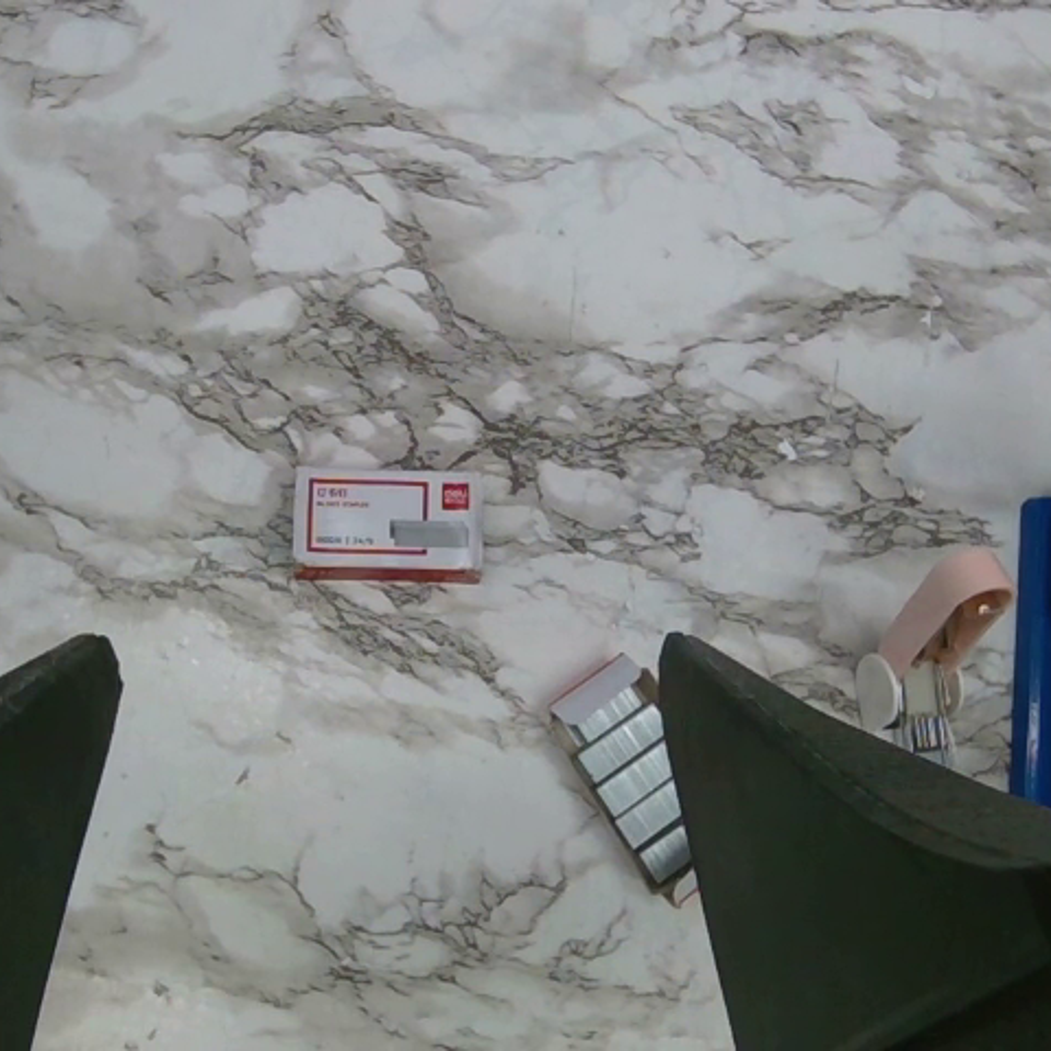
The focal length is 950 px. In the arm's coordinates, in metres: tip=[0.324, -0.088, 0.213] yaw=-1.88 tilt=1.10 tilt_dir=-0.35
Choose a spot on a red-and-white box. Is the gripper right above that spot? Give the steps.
Red-and-white box: at (386, 524)
Where the gripper would land: (361, 711)
Gap right in the picture ~ 0.007 m
Gap up in the picture ~ 0.065 m
Picture right, in the arm's axes = (cos(yaw), sin(yaw)) = (cos(-1.88), sin(-1.88)) = (-0.304, -0.953)
Picture up, in the arm's axes = (-sin(yaw), cos(yaw)) = (0.953, -0.304)
Move = gap right * picture right + gap up * picture up = 0.007 * (-0.304, -0.953) + 0.065 * (0.953, -0.304) = (0.060, -0.026) m
New position = tip + move = (0.324, -0.088) + (0.060, -0.026) = (0.384, -0.114) m
Length of the move = sqrt(0.060**2 + (-0.026)**2) = 0.065 m
Lined up (within 0.02 m)? 0.065 >= 0.02, so no
